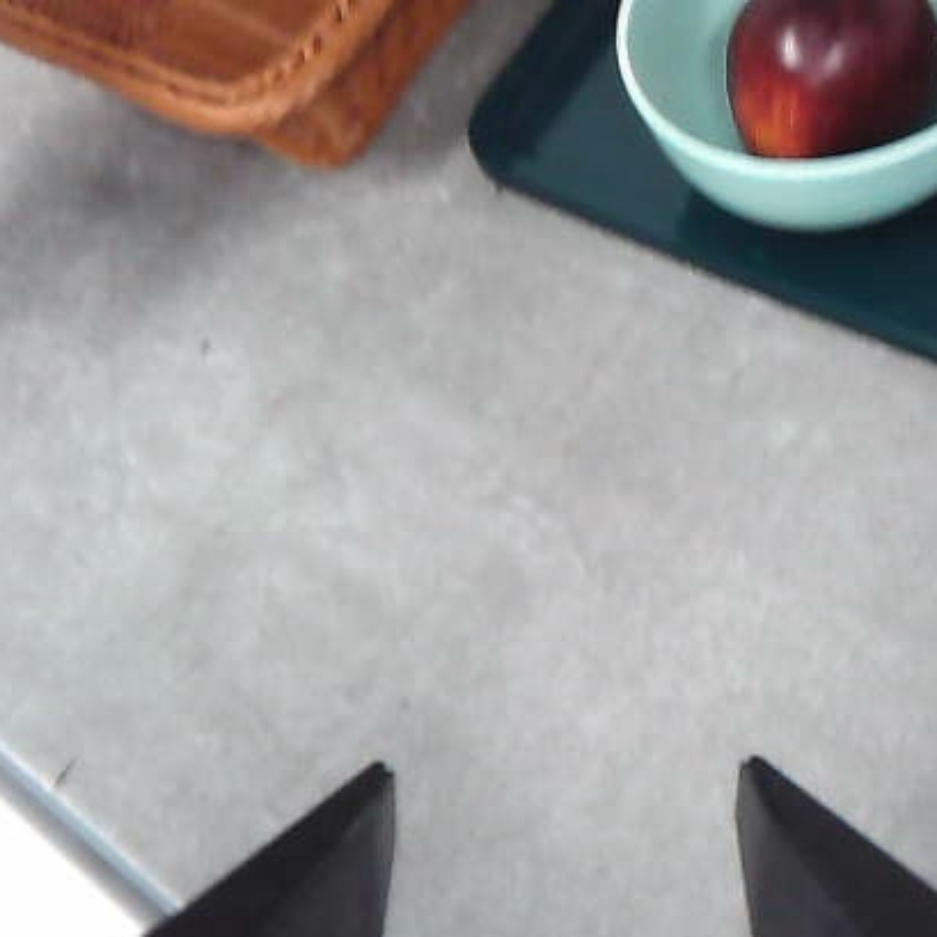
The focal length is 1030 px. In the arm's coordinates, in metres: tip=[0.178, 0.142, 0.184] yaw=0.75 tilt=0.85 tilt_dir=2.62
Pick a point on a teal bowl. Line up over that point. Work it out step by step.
Teal bowl: pixel (672, 40)
Spot straight below the gripper: (761, 919)
Gap right in the picture ≈ -0.002 m
Gap up in the picture ≈ 0.256 m
Picture right, in the arm's axes = (cos(yaw), sin(yaw)) = (cos(0.75), sin(0.75)) = (0.732, 0.682)
Picture up, in the arm's axes = (-sin(yaw), cos(yaw)) = (-0.682, 0.732)
Move = gap right · picture right + gap up · picture up = -0.002 · (0.732, 0.682) + 0.256 · (-0.682, 0.732) = (-0.176, 0.186) m
Goal = tip + move = (0.178, 0.142) + (-0.176, 0.186) = (0.002, 0.328) m
Distance to move = √((-0.176)² + 0.186²) = 0.256 m
Lined up to begin with (within 0.02 m)? 0.256 ≥ 0.02, so no
